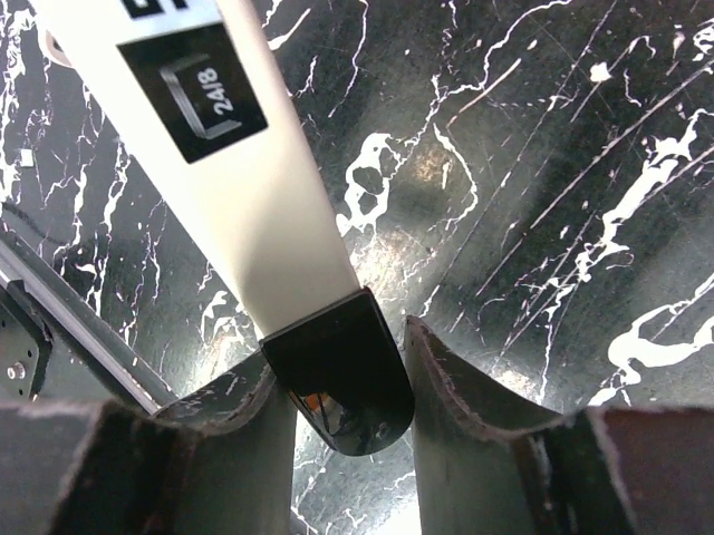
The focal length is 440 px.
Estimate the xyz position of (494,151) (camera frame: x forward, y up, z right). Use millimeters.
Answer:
(172, 48, 53)

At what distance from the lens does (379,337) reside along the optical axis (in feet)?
0.34

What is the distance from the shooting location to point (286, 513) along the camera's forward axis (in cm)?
10.2

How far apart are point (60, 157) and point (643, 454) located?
0.37 m

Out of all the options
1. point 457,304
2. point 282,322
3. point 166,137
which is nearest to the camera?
point 166,137

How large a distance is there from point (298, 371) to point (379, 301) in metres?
0.10

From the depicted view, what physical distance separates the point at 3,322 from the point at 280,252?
379 millimetres

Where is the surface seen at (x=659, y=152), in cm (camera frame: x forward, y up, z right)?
(14.8, 4.1, 10.2)

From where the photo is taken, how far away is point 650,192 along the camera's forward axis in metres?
0.15

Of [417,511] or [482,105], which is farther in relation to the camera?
[417,511]

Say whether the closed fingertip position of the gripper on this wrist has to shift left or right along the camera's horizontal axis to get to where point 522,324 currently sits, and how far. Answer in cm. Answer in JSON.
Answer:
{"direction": "right", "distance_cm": 6.7}

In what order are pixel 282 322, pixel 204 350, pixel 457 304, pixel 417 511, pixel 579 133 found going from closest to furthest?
pixel 282 322 < pixel 579 133 < pixel 457 304 < pixel 417 511 < pixel 204 350

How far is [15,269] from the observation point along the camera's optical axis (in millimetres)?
354

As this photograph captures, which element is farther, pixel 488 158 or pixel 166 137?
pixel 488 158

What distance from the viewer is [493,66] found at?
0.17 m

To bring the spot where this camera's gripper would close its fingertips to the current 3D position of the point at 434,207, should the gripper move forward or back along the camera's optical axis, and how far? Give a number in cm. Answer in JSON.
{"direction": "forward", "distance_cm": 3.7}

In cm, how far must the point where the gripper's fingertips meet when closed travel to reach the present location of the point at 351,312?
5.1

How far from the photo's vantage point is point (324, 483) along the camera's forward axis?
0.763 feet

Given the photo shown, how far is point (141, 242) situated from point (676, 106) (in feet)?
0.92

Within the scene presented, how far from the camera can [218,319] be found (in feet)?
0.83

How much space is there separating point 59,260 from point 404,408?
1.037 feet

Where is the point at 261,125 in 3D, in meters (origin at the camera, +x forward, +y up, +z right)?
(0.076, 0.026, -0.017)

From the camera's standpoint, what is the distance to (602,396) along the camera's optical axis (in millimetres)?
165

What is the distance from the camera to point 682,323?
0.496 ft

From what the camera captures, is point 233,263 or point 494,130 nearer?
point 233,263

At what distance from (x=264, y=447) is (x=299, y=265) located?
3.6cm

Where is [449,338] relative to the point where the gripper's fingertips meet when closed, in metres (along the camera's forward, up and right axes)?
(0.041, -0.009, 0.040)
